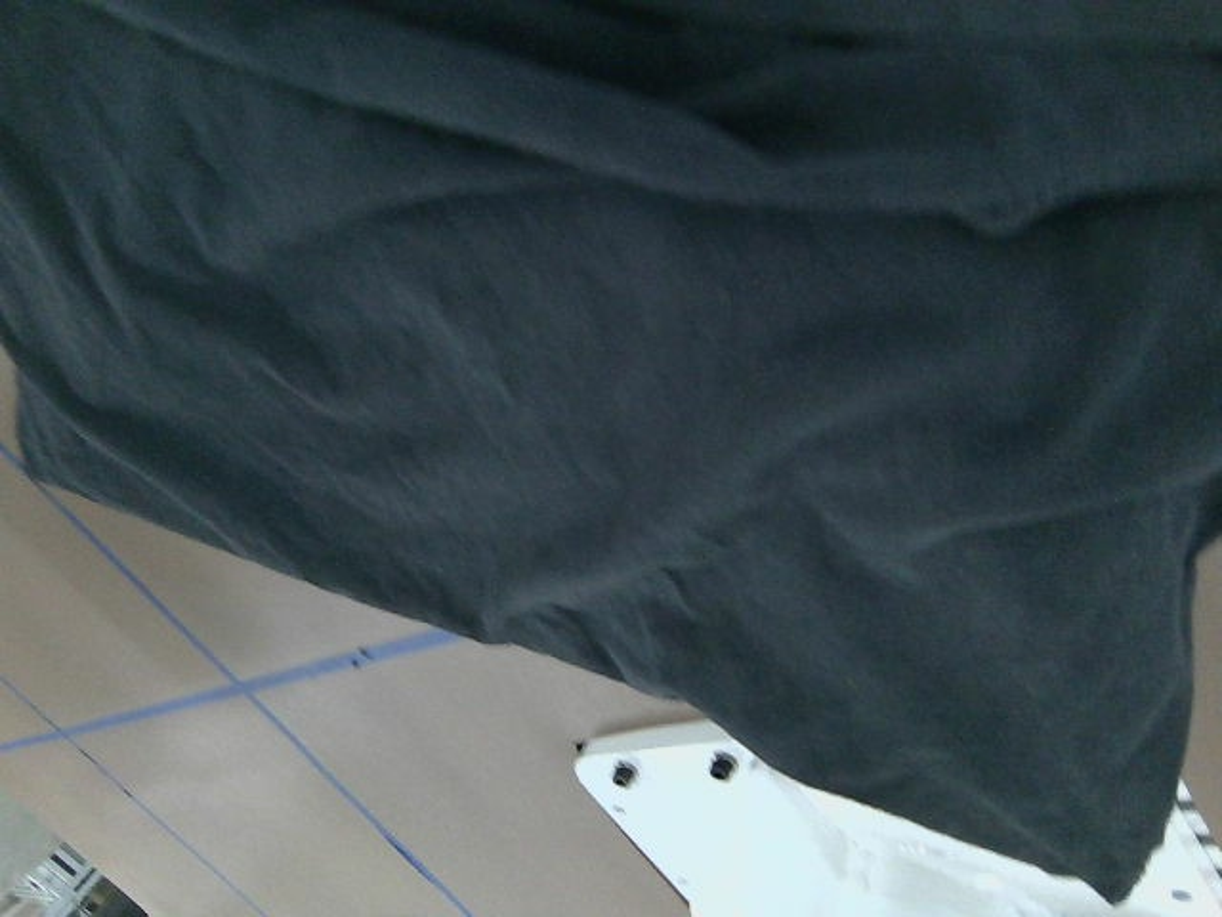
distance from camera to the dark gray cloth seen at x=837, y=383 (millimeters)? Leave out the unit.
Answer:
268
